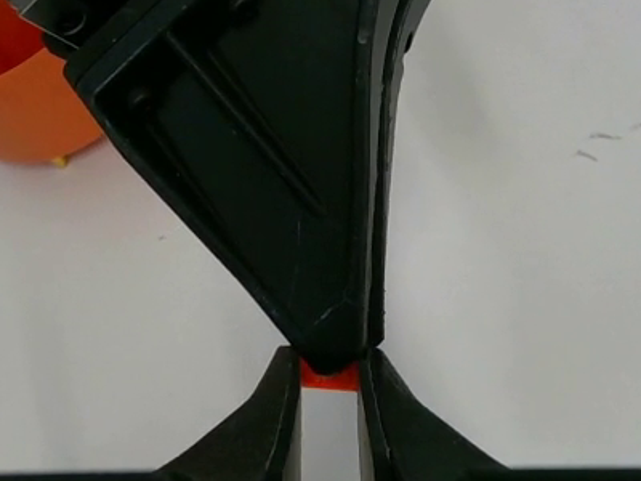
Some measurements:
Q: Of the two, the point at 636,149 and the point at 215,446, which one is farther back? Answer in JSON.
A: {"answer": "point at 636,149"}
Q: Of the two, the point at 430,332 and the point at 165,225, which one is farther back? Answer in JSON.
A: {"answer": "point at 165,225"}
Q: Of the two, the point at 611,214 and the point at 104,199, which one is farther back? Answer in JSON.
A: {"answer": "point at 104,199"}
